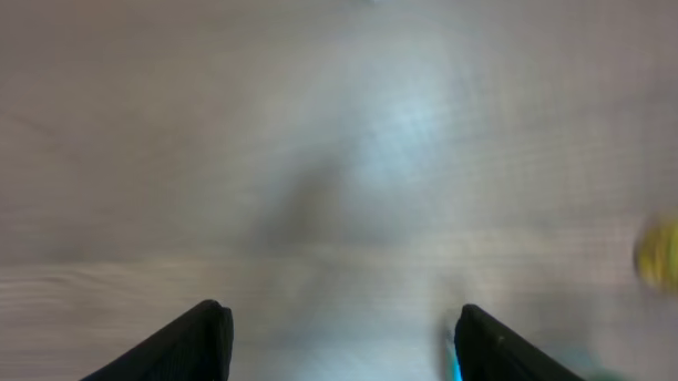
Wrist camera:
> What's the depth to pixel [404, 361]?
Approximately 29.3 centimeters
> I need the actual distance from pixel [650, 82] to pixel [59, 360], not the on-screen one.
Approximately 52.8 centimeters
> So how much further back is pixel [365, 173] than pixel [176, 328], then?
Approximately 21.0 centimeters
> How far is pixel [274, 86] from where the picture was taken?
Approximately 28.3 centimeters
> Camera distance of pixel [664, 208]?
Approximately 28.4 centimeters
